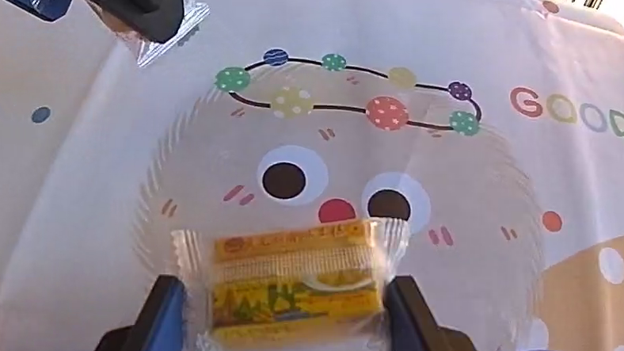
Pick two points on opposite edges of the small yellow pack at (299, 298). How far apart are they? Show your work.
Physical size ≈ 2.8 cm
Edges: (290, 231), (306, 344)
Size in pixels = √((306 − 290)² + (344 − 231)²) = 114 px
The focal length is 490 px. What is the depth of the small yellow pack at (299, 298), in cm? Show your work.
Depth = focal length × physical size / size in pixels = 490 × 2.8 / 114 = 12.0 cm
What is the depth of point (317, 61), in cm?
24.4
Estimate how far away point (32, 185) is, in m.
0.198
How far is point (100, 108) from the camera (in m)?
0.223
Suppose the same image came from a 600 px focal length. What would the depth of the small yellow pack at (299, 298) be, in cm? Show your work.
Depth = focal length × physical size / size in pixels = 600 × 2.8 / 114 = 14.7 cm
